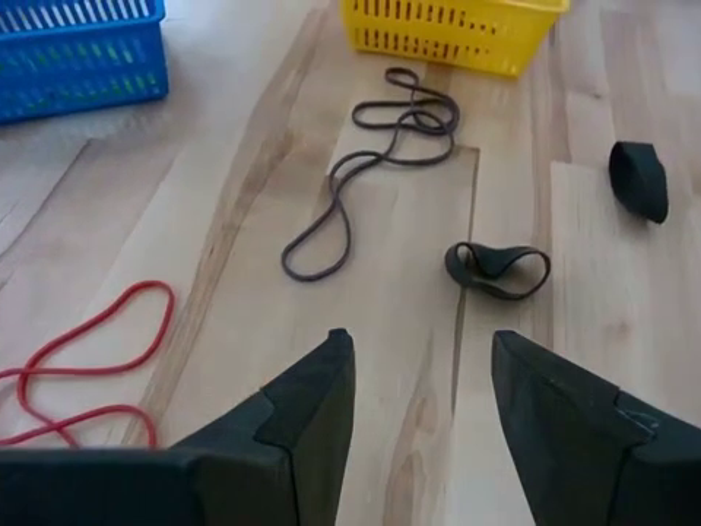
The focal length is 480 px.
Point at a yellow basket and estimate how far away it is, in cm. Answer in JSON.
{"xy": [481, 35], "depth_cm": 30.7}
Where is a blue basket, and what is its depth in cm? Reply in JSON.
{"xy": [16, 59], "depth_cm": 24.7}
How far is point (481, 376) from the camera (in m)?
0.21
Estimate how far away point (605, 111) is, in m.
0.32
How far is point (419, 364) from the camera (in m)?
0.21
